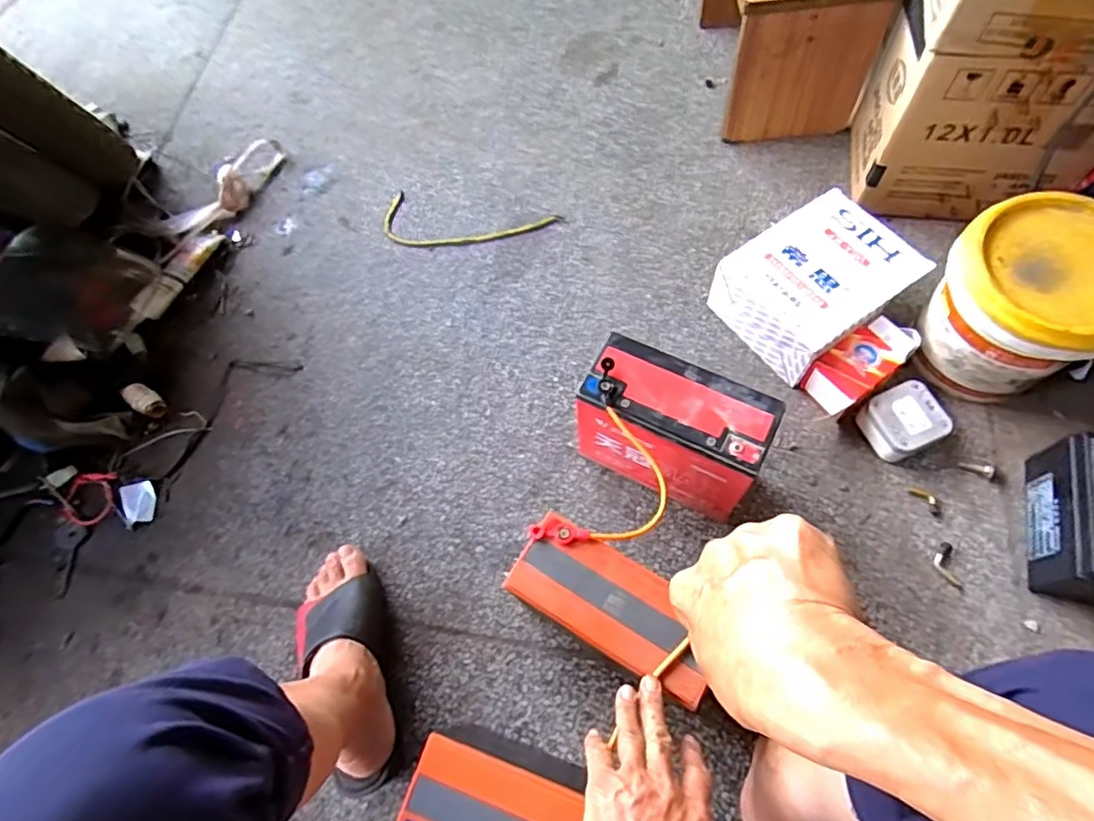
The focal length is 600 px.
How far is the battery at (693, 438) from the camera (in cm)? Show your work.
Edge pixels: (578, 389), (760, 469)
Physical size ≈ 21.0 cm
Size in pixels = √((760 − 578)² + (469 − 389)²) = 199 px
Depth = focal length × physical size ÷ size in pixels = 600 × 21.0 ÷ 199 = 63.3 cm
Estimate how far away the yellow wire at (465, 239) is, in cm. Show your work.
Edge pixels: (392, 198), (559, 222)
Physical size ≈ 24.5 cm
Size in pixels = √((559 − 392)² + (222 − 198)²) = 169 px
Depth = focal length × physical size ÷ size in pixels = 600 × 24.5 ÷ 169 = 87.0 cm
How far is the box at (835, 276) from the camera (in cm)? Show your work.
Edge pixels: (739, 338), (879, 220)
Physical size ≈ 22.5 cm
Size in pixels = √((879 − 739)² + (338 − 220)²) = 183 px
Depth = focal length × physical size ÷ size in pixels = 600 × 22.5 ÷ 183 = 73.8 cm
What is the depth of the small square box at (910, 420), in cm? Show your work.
Edge pixels: (868, 444), (939, 402)
Physical size ≈ 9.4 cm
Size in pixels = √((939 − 868)² + (444 − 402)²) = 82 px
Depth = focal length × physical size ÷ size in pixels = 600 × 9.4 ÷ 82 = 68.8 cm
